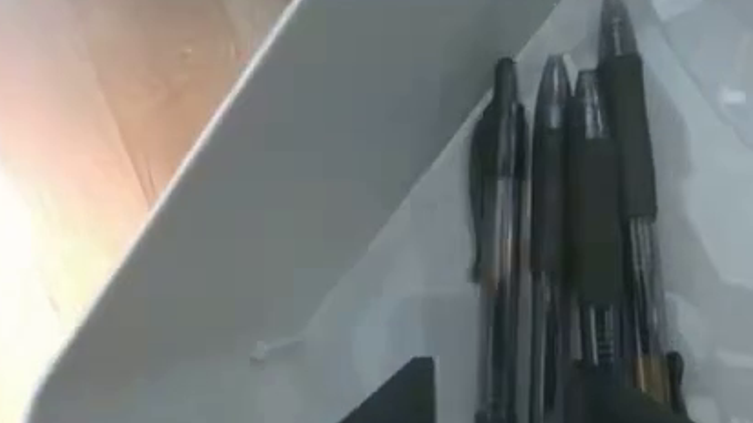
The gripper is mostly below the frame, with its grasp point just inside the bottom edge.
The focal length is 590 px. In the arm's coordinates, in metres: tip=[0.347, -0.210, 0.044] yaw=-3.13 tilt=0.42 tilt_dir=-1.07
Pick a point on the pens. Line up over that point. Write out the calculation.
Pens: at (551, 305)
Where the gripper would land: (514, 376)
Error right in the picture ≈ 0.009 m
Error up in the picture ≈ 0.018 m
Picture right, in the arm's axes = (cos(yaw), sin(yaw)) = (cos(-3.13), sin(-3.13)) = (-1.000, -0.012)
Picture up, in the arm's axes = (-sin(yaw), cos(yaw)) = (0.012, -1.000)
Move = error right × picture right + error up × picture up = 0.009 × (-1.000, -0.012) + 0.018 × (0.012, -1.000) = (-0.009, -0.018) m
New position = tip + move = (0.347, -0.210) + (-0.009, -0.018) = (0.338, -0.228) m
Length of the move = √((-0.009)² + (-0.018)²) = 0.02012 m
Lined up before moving (within 0.02 m)? 0.02012 ≥ 0.02, so no
